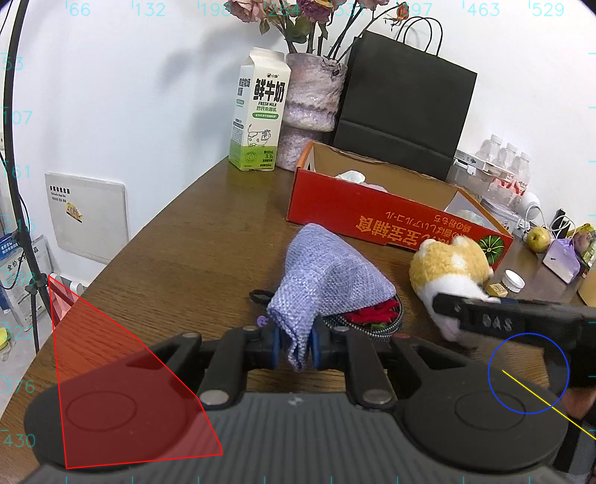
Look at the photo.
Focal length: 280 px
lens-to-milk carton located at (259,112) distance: 44.1 cm
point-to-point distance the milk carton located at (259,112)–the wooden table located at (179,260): 32.2 cm
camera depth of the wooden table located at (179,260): 24.2 cm
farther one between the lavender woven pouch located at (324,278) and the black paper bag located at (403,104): the black paper bag
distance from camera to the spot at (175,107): 58.6 cm
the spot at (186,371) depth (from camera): 7.3 cm
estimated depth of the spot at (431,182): 50.4 cm
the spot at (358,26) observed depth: 46.2 cm
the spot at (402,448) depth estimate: 4.1 cm
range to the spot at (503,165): 57.2 cm
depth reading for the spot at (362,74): 44.1 cm
